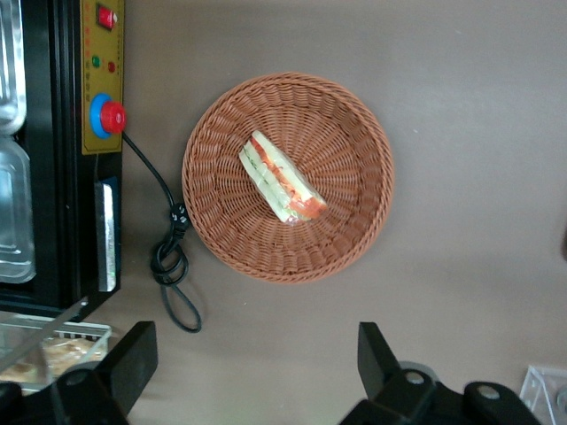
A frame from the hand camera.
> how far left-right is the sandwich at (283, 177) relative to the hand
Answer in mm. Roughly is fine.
10 to the right
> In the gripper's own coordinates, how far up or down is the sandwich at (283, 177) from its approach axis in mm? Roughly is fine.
56 up
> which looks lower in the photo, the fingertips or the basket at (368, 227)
the fingertips
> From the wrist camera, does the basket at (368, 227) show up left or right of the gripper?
right
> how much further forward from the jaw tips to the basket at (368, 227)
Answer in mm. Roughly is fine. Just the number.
325
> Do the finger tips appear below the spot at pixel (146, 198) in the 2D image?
yes
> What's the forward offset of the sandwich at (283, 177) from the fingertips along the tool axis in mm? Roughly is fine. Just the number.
277
